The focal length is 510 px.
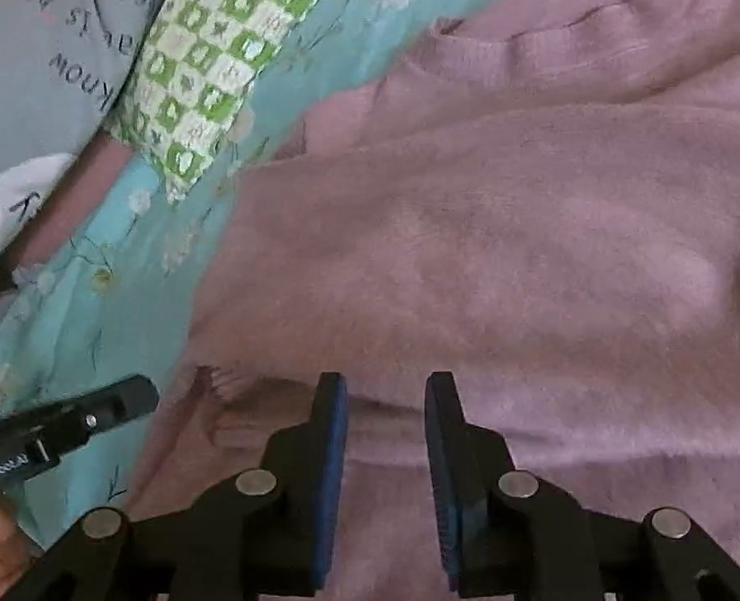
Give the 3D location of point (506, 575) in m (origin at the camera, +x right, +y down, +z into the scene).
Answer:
(0.021, 0.043, 0.069)

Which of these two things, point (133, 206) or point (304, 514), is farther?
point (133, 206)

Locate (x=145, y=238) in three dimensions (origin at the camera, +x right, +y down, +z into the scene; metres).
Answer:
(-0.244, -0.063, 0.512)

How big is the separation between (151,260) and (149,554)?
0.455m

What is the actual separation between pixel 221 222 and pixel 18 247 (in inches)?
12.81

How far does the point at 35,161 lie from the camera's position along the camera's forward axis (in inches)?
17.09

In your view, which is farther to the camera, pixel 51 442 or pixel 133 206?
pixel 133 206

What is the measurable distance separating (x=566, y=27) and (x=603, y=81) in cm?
4.4

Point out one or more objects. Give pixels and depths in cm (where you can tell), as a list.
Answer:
- green-and-white checked pillow [232,19]: 47.2 cm
- grey printed pillow [1,60]: 41.4 cm
- mauve fuzzy knitted sweater [636,225]

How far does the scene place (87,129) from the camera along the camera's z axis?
1.538 feet

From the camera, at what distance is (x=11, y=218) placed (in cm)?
43.5

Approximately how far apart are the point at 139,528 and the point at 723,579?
9.3 centimetres

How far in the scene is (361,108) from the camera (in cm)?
31.1

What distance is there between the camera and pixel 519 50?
0.236 metres

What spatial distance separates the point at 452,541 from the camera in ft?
0.243

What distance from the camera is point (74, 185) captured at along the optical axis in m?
0.527

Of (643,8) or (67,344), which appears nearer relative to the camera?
(643,8)

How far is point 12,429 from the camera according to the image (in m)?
0.162
